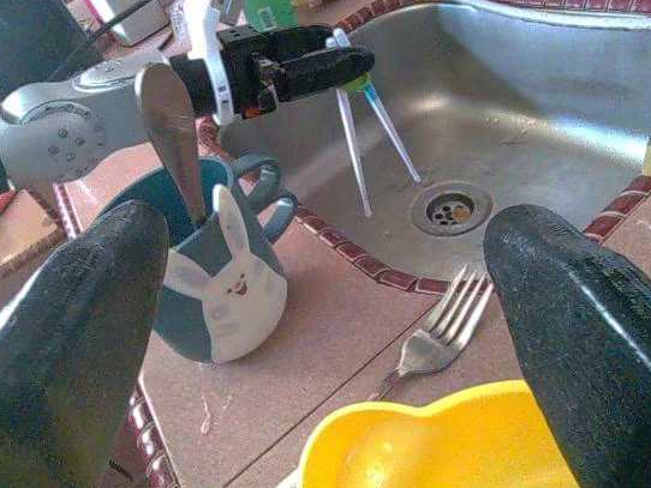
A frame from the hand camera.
From the image, the width of the drain located at (448, 210) is estimated at 0.083 m.
The drain located at (448, 210) is at a depth of 0.530 m.
